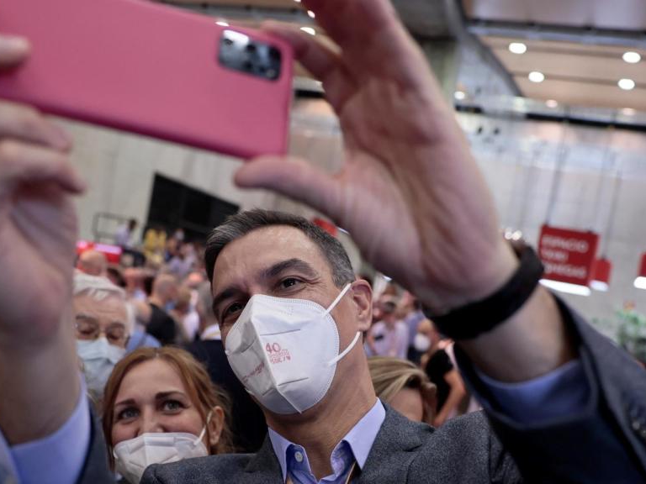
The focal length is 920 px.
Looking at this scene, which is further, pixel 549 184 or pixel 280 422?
pixel 549 184

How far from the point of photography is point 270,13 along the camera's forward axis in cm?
1219

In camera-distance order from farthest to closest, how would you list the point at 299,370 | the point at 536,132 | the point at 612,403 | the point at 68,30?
the point at 536,132
the point at 299,370
the point at 612,403
the point at 68,30

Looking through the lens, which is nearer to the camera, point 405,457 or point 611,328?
point 405,457

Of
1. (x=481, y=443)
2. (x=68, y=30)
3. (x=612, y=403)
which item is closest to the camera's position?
(x=68, y=30)

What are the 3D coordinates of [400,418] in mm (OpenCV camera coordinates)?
(159, 361, 1889)

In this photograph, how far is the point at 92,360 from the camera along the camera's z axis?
369 cm

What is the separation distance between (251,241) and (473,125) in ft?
46.3

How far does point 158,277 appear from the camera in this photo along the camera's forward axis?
7899 millimetres

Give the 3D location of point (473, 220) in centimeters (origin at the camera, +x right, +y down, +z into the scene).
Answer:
(17, -2, 104)

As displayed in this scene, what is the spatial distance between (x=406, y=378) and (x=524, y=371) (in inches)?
76.7

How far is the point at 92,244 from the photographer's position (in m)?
9.68

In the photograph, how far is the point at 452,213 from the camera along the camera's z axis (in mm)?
1034

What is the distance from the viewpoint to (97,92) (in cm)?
89

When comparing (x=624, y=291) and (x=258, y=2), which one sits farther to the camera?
(x=624, y=291)

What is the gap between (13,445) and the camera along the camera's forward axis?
3.29ft

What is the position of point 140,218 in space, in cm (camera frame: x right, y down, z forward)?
(-360, -47, 1801)

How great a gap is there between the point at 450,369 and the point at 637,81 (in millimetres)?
10353

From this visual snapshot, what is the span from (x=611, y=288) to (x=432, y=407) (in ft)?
68.9

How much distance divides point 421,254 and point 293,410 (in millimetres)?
835

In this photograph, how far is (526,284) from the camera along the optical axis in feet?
3.57

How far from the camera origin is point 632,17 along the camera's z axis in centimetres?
1104

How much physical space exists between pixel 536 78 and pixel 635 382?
14.9 m
